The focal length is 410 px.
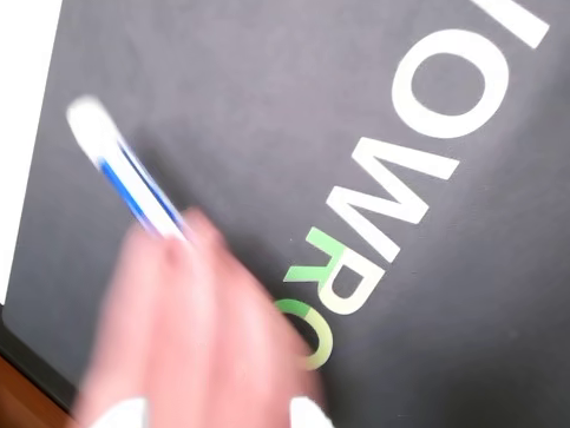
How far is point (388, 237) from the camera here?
18.4 cm

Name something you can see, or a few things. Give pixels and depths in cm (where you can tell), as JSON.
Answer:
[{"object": "marker", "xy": [128, 182]}, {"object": "mat", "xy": [243, 56], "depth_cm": 19.3}]

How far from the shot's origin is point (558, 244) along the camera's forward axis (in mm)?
161

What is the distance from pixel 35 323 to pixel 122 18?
224 millimetres

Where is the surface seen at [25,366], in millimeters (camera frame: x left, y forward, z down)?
(997, 1519, 585)

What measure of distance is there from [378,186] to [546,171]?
0.061m

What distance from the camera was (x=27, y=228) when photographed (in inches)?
10.83

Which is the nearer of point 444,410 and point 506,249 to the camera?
point 506,249

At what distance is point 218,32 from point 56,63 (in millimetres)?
110

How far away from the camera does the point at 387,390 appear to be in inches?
7.87

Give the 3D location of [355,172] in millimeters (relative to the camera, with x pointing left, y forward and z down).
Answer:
(-31, 184, -18)

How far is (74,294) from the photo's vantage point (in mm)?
272

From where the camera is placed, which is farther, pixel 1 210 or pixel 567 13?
pixel 1 210

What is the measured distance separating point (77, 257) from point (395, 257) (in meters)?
0.202

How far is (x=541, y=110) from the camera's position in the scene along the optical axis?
15.4cm

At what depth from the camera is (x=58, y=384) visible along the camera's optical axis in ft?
4.829

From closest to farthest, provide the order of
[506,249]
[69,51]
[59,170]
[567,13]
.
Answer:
[567,13]
[506,249]
[69,51]
[59,170]

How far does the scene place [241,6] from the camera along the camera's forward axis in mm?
188
